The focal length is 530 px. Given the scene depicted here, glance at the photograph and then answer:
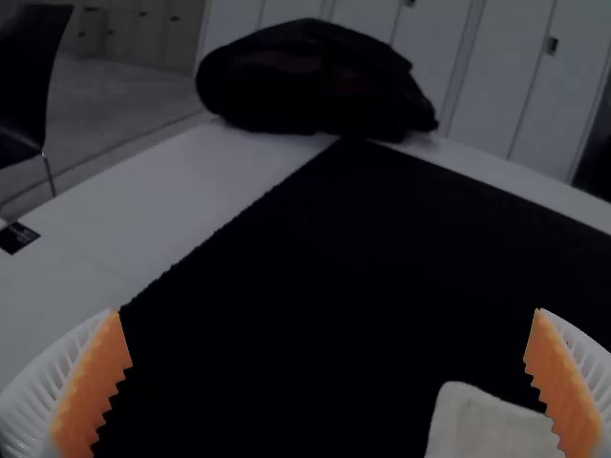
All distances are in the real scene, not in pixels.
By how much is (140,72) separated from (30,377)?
15.261 feet

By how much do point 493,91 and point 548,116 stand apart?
0.43 metres

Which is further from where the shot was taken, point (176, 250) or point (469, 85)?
point (469, 85)

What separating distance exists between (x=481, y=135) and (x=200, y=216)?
10.700 ft

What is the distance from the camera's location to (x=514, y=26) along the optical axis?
3092 mm

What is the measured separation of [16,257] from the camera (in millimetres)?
431

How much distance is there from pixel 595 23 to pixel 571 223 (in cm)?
285.5

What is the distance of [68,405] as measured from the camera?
0.09 m

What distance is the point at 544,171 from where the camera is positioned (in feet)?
11.38

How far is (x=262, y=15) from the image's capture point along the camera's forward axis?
366.6cm

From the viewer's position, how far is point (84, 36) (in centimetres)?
419.2

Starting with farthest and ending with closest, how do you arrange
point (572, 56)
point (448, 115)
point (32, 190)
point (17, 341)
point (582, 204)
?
1. point (448, 115)
2. point (572, 56)
3. point (32, 190)
4. point (582, 204)
5. point (17, 341)

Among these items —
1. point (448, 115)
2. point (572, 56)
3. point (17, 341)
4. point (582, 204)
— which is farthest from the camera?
point (448, 115)

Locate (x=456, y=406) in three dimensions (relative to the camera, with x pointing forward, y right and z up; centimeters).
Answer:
(37.3, 9.4, -12.8)

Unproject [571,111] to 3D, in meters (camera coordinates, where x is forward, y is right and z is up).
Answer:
(3.200, 1.648, 0.880)

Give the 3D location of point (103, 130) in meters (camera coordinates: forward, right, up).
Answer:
(2.846, -1.388, 0.654)

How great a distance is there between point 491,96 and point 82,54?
3752 millimetres

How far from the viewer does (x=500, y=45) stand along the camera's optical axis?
319.2 centimetres

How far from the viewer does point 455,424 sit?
0.35 meters

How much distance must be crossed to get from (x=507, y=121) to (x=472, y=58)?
506 mm

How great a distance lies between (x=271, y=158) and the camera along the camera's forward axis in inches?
30.70

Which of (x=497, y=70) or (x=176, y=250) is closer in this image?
(x=176, y=250)

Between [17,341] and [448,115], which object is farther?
[448,115]
